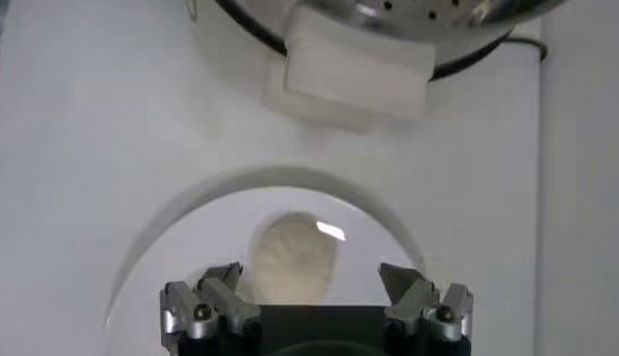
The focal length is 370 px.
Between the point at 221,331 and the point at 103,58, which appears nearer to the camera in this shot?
the point at 221,331

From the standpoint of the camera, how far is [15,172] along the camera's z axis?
30.4 centimetres

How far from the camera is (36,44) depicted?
321mm

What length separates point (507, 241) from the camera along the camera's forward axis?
0.394 m

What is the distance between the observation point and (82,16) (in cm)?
33.3

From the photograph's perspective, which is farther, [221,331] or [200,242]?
[200,242]

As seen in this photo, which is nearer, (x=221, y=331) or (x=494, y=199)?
(x=221, y=331)

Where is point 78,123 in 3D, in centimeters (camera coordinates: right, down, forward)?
(-20.8, -4.9, 32.0)

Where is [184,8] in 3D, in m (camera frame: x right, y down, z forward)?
(-0.122, -0.165, 0.353)

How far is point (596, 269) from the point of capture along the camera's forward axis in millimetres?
411

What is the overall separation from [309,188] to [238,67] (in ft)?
0.450

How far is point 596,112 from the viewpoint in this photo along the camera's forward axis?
0.437m

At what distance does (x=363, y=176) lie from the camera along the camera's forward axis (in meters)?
0.368

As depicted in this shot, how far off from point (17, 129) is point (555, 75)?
1.841ft

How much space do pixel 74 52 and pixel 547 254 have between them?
519mm

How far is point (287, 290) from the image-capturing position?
33.3 cm

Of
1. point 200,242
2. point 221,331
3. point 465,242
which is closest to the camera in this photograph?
point 221,331

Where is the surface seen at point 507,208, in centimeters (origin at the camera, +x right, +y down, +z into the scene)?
(21.2, 3.3, 39.9)

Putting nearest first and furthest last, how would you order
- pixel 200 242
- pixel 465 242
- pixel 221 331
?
pixel 221 331
pixel 200 242
pixel 465 242

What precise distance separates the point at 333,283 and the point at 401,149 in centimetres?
15.2

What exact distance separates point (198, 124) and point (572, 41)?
440 millimetres

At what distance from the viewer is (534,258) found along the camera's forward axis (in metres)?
0.399

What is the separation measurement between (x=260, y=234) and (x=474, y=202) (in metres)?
0.227
